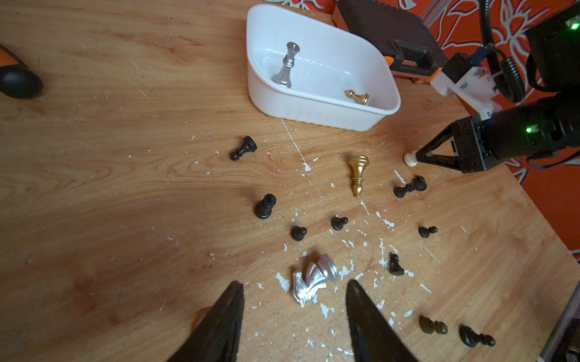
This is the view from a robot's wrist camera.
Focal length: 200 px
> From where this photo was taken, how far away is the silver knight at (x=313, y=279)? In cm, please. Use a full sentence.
Looking through the camera, the silver knight at (x=313, y=279) is about 21.1 centimeters away.
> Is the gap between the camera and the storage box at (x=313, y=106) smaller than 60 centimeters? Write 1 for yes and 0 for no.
1
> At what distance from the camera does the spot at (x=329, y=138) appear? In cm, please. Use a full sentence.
The spot at (x=329, y=138) sits 32.7 centimeters from the camera.
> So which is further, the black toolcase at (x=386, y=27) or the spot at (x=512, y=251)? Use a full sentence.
Of the black toolcase at (x=386, y=27) and the spot at (x=512, y=251), the one with the larger depth is the black toolcase at (x=386, y=27).
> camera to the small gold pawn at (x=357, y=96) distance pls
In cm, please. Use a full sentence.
The camera's distance to the small gold pawn at (x=357, y=96) comes out to 37.7 centimeters.
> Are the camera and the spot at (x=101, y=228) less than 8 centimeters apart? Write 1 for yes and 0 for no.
0
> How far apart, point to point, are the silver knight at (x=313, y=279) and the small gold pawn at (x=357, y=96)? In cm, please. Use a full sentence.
The distance separating the silver knight at (x=313, y=279) and the small gold pawn at (x=357, y=96) is roughly 30.5 centimeters.
